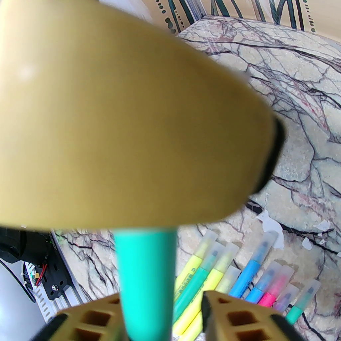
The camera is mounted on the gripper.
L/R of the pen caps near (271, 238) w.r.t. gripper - Right
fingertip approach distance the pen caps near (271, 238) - 4.4in
